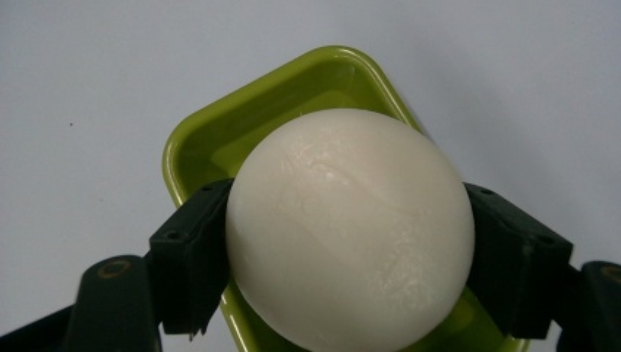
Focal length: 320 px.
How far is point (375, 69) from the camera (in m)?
0.118
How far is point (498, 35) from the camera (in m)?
0.155
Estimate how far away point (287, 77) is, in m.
0.122
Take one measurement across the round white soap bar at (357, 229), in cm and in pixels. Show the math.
Actual size ~ 5.6 cm
Opposite edges: (227, 229), (472, 229)
Size in pixels = 472 - 227 = 245 px
